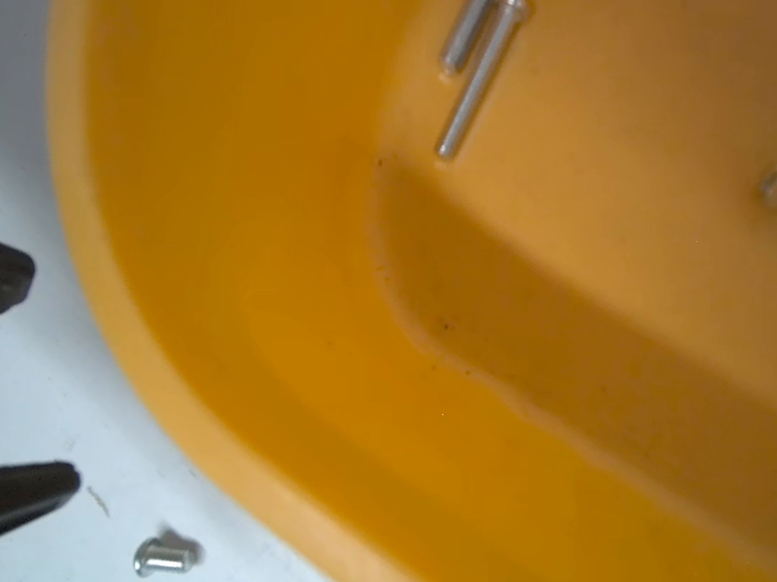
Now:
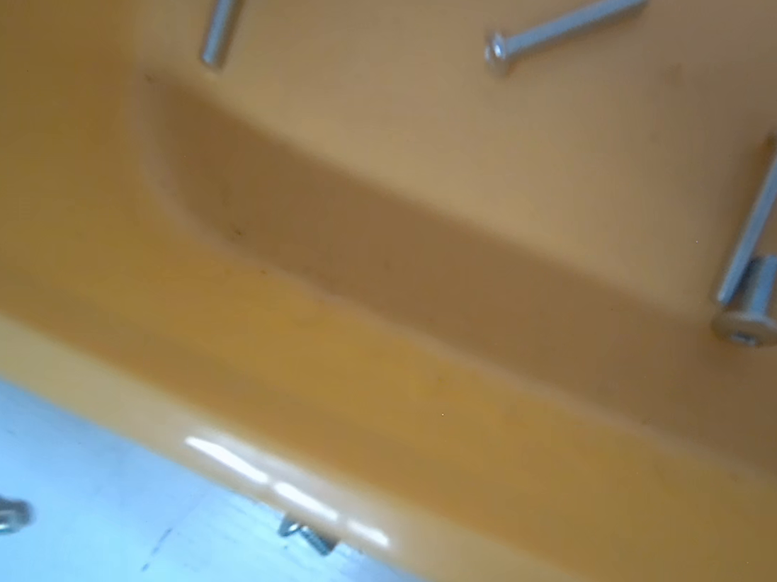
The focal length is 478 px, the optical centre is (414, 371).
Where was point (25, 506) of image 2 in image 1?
[196, 547]
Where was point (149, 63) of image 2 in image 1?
[382, 150]
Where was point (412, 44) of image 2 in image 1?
[667, 161]
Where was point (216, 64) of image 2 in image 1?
[449, 155]
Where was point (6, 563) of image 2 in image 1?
out of view
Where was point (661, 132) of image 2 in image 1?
out of view
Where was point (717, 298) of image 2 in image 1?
out of view
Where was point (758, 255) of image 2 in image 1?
out of view
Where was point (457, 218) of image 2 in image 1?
[692, 355]
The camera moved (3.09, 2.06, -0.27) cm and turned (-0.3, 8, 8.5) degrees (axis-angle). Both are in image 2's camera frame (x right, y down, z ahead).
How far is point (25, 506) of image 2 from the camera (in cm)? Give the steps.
Same point in image 1: (196, 547)
Lens distortion: small, but non-square pixels can throw off triangulation
Depth by eye ≈ 12.0 cm
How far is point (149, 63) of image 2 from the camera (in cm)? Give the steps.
Same point in image 1: (382, 150)
Lens distortion: small, but non-square pixels can throw off triangulation
Depth by eye ≈ 10.8 cm
